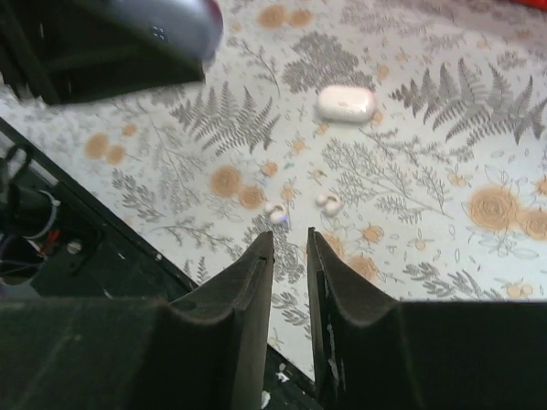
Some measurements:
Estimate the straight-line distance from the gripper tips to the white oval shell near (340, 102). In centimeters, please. The white oval shell near (340, 102) is 27.7 cm away.
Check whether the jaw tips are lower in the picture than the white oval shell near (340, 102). Yes.
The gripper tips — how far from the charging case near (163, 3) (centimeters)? Estimated at 14.5 cm.
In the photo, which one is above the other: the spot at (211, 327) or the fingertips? The fingertips appear above the spot at (211, 327) in the photo.
